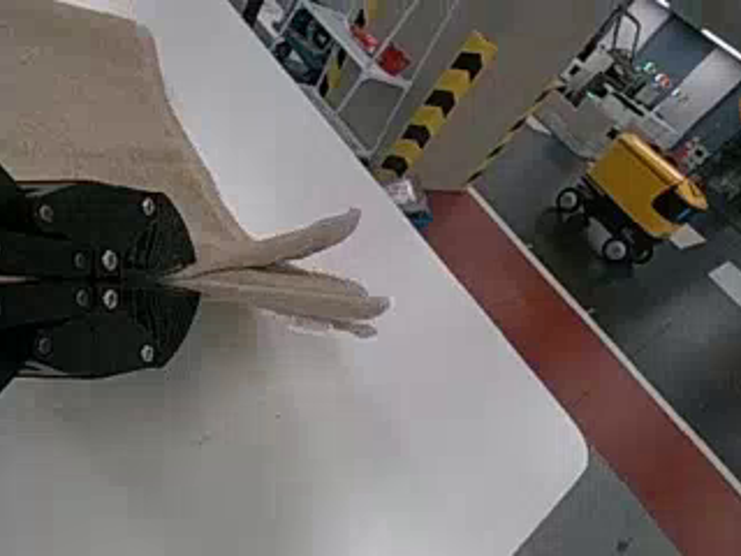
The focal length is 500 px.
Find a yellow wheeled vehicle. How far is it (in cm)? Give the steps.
Pixel: (635, 198)
Edges: (595, 162), (666, 239)
Size in the image = √((666 − 595)² + (239 − 162)²) = 105 px
True size ≈ 74.8 cm
Depth = focal length × true size ÷ size in the image = 500 × 74.8 ÷ 105 = 356.2 cm
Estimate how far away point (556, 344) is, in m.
2.386
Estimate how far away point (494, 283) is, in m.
2.473
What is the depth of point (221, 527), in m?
0.228
